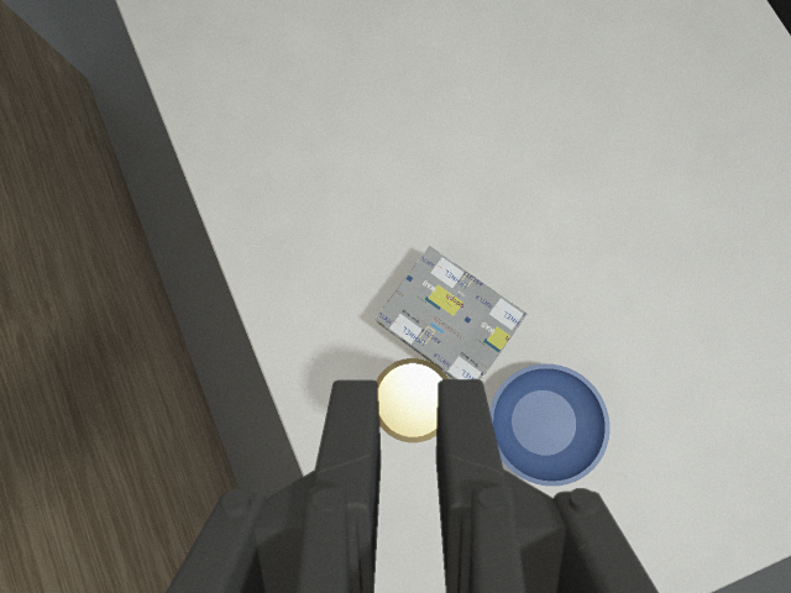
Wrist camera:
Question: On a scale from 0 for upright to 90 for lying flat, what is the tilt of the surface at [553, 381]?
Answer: about 51°

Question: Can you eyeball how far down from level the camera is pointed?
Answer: about 79°

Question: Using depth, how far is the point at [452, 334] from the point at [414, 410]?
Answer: about 12 centimeters

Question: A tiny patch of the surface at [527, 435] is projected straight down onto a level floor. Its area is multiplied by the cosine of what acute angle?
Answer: about 0°

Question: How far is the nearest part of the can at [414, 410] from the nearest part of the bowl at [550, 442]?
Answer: about 3 centimeters

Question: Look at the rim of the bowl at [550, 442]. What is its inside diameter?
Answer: about 9 centimeters

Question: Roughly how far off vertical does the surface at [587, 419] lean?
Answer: about 52°

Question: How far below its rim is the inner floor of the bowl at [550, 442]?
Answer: about 2 centimeters

